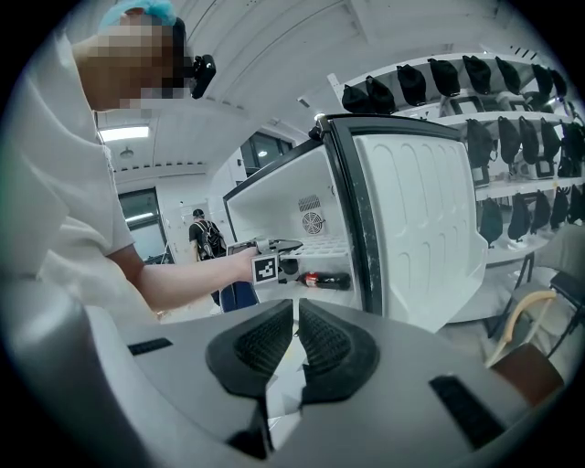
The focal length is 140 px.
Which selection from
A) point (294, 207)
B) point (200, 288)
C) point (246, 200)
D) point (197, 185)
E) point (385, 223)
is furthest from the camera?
point (197, 185)

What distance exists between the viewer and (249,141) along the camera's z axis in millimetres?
3857

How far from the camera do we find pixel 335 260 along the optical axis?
48.8 centimetres

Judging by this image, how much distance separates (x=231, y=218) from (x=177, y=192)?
300.2 centimetres

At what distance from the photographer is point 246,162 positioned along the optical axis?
3785 millimetres

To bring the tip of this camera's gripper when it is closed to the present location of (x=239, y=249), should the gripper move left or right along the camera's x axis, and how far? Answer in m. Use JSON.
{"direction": "left", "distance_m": 0.124}

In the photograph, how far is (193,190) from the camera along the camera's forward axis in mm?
2559

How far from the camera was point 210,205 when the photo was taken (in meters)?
2.816

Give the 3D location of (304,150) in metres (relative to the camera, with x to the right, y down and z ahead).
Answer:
(0.017, -0.149, 0.232)

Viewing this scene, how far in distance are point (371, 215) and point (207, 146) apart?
3.099 metres

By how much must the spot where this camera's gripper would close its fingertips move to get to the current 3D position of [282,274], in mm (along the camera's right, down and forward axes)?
(-20, 35, 172)

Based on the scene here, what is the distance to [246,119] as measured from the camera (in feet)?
5.719

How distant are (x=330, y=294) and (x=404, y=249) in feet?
1.053

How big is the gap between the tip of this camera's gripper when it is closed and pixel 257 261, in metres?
0.143

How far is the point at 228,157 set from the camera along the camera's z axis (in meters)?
2.635

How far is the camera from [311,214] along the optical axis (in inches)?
19.39

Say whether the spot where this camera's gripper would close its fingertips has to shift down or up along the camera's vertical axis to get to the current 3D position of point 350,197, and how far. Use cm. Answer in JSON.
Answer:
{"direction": "up", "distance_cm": 9.8}

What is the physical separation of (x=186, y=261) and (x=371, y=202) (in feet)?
9.615

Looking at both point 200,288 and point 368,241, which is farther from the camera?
point 200,288

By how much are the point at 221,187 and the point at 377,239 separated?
364.9 centimetres

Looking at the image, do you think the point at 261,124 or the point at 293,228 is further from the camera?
the point at 261,124

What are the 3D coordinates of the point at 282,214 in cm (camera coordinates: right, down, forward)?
(-5.4, -7.4, 57.5)

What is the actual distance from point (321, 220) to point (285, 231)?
0.589 ft

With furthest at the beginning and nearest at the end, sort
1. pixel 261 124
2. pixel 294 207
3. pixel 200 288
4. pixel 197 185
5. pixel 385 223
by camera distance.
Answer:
pixel 197 185
pixel 261 124
pixel 294 207
pixel 200 288
pixel 385 223

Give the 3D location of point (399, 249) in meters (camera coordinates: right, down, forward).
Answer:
(0.169, 0.028, 0.193)

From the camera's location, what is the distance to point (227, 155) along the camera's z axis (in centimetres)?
255.9

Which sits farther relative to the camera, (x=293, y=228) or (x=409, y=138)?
(x=293, y=228)
